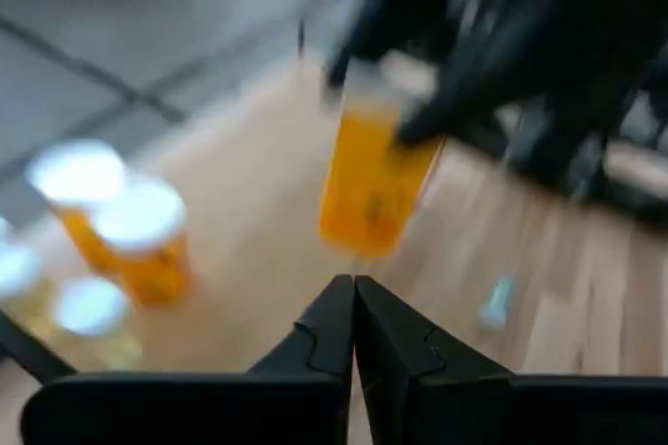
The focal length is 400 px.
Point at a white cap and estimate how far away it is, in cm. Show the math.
Position in the image: (90, 309)
Endpoints: (55, 306), (129, 306)
Size in pixels = 129 − 55 = 74 px
Real size ≈ 3.1 cm
Distance = focal length × real size ÷ size in pixels = 400 × 3.1 ÷ 74 = 16.8 cm
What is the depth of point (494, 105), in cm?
15.3
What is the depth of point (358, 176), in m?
0.161
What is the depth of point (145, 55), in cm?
219.4
